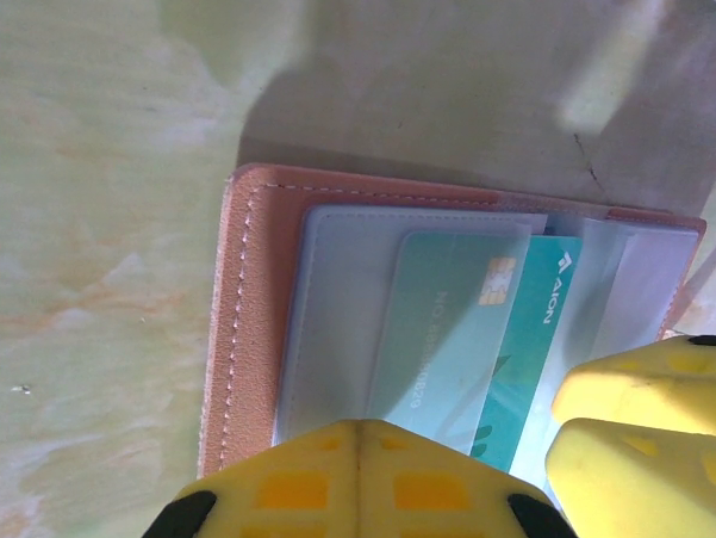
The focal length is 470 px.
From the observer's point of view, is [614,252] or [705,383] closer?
[705,383]

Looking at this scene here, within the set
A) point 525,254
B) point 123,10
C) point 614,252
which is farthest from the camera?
point 614,252

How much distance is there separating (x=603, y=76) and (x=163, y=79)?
0.100 metres

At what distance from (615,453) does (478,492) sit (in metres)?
0.036

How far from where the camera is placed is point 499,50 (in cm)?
9.3

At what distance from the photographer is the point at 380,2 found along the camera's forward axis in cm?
7.7

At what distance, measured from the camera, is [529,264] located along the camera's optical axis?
0.110 m

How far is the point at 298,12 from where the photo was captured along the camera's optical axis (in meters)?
0.070

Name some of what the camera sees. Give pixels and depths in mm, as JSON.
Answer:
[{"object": "teal credit card", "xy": [527, 340], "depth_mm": 120}]

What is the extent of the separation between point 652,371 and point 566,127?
60 millimetres

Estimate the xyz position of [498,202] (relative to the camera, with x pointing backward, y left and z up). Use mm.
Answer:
(-103, -31, 15)

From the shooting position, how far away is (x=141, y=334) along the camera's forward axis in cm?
7.5

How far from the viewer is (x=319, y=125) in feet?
0.257

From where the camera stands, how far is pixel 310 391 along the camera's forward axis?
0.291 ft

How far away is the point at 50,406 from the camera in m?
0.071

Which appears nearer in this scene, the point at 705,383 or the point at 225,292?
the point at 225,292

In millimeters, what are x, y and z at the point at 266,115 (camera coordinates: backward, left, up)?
(-73, 14, 24)

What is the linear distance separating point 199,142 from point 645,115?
118 mm
